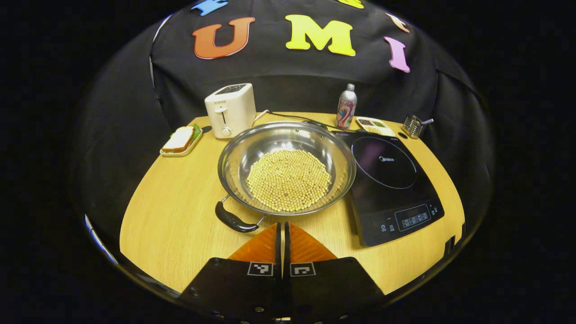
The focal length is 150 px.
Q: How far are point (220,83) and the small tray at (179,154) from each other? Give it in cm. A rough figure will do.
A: Around 44 cm.
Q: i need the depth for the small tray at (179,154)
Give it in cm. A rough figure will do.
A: About 36 cm.
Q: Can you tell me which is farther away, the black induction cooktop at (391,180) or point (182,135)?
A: Farther: point (182,135)
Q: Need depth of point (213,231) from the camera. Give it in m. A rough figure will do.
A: I'd estimate 0.21 m.
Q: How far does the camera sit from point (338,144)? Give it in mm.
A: Approximately 297 mm.
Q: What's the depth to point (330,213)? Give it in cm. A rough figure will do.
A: I'd estimate 24 cm.
